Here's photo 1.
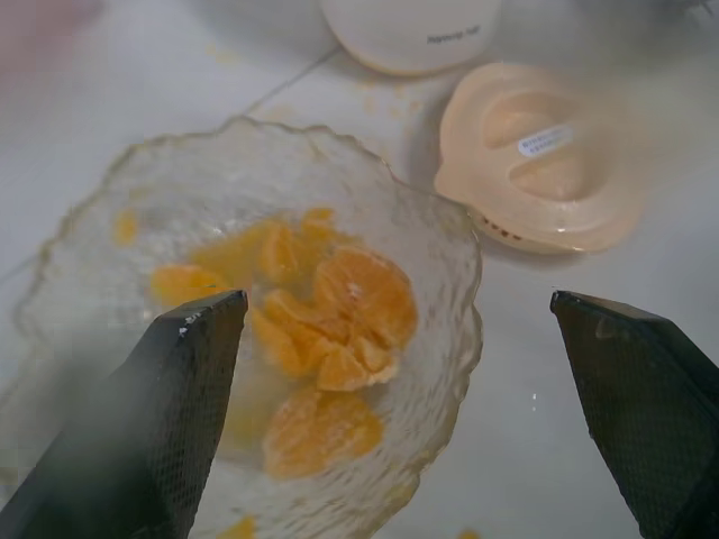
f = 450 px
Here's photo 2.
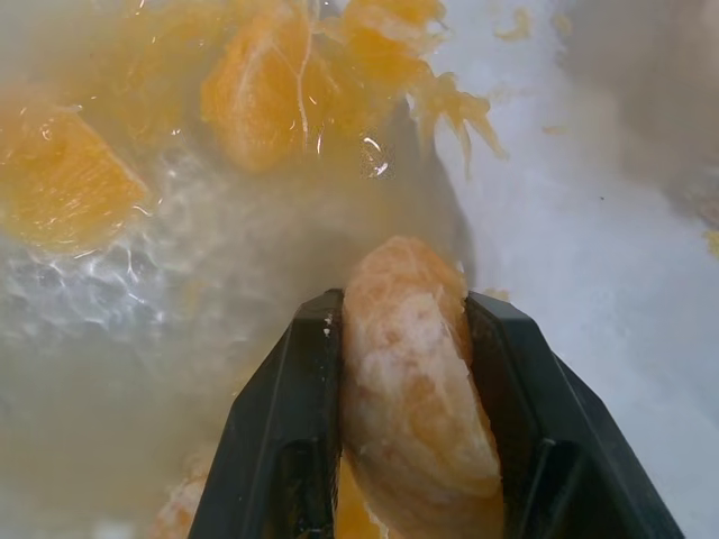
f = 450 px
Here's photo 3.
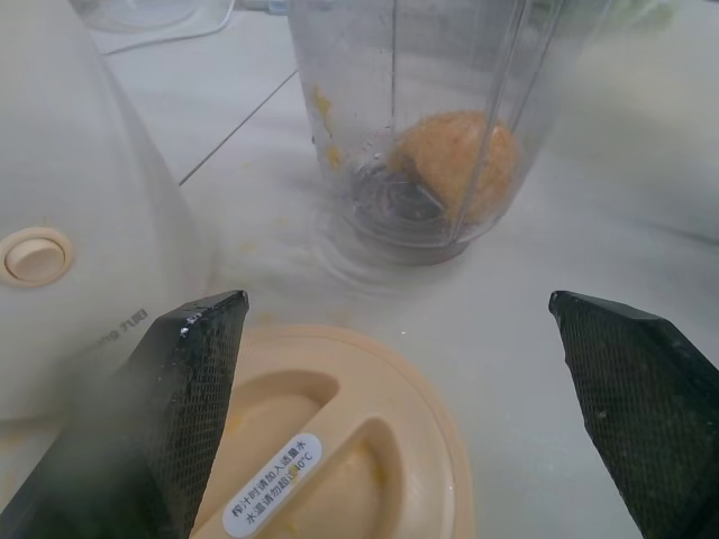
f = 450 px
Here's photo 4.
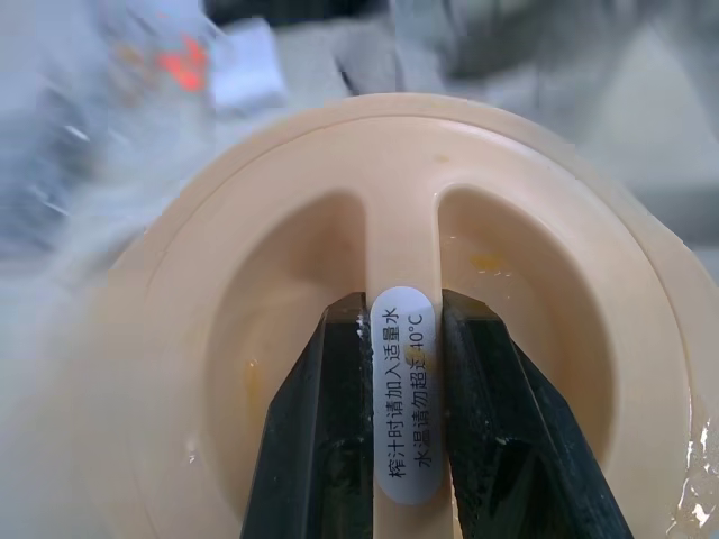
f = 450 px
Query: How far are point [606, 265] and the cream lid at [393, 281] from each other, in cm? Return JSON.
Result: {"value_cm": 5.1}
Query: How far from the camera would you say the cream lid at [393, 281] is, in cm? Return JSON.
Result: {"value_cm": 9.1}
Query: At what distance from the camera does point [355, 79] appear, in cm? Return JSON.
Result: {"value_cm": 55.6}
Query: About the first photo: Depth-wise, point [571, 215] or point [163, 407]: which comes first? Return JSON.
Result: {"value": "point [163, 407]"}
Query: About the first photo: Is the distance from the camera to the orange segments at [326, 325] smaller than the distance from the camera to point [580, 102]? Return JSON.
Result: {"value": true}
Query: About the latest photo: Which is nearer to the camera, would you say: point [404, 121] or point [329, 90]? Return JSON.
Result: {"value": "point [404, 121]"}
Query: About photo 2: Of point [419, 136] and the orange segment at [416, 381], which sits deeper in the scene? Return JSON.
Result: {"value": "point [419, 136]"}
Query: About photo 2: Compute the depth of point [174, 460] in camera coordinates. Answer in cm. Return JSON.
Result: {"value_cm": 10.8}
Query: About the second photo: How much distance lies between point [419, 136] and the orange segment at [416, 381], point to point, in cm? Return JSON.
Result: {"value_cm": 6.4}
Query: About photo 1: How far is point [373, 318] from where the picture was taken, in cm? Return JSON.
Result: {"value_cm": 20.8}
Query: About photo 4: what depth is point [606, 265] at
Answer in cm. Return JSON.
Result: {"value_cm": 10.1}
